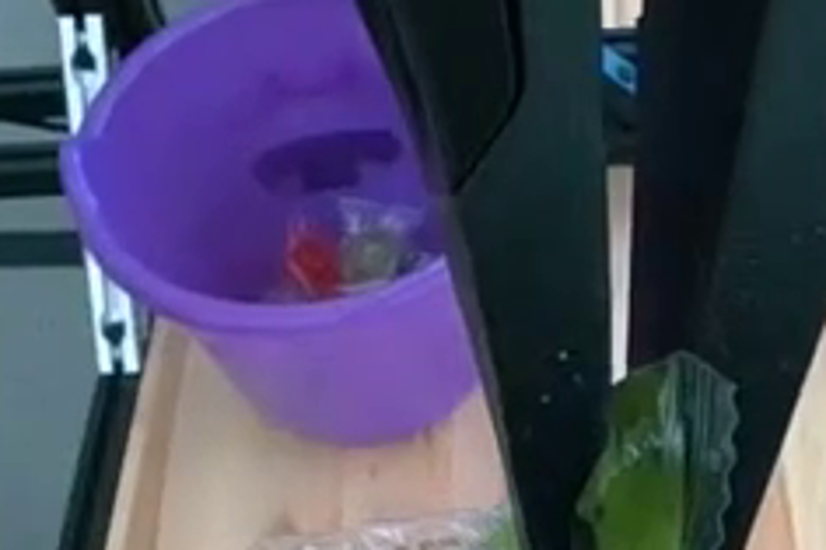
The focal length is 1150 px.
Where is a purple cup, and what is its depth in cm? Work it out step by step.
Pixel: (246, 120)
Edges: (175, 27), (363, 441)
Apparent size = sqrt((363 - 175)^2 + (441 - 27)^2) = 455 px
Actual size ≈ 17.0 cm
Distance from the camera = focal length * actual size / apparent size = 1150 * 17.0 / 455 = 43.0 cm
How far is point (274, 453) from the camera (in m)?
0.478
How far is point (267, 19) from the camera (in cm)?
43.4
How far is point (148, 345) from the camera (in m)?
0.515
